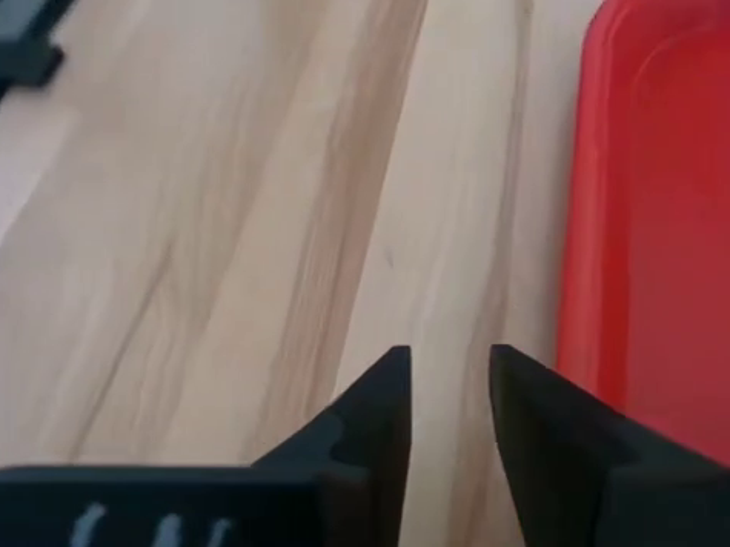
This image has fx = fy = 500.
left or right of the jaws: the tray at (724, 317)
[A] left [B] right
B
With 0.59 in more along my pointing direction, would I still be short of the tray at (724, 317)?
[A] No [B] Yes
B
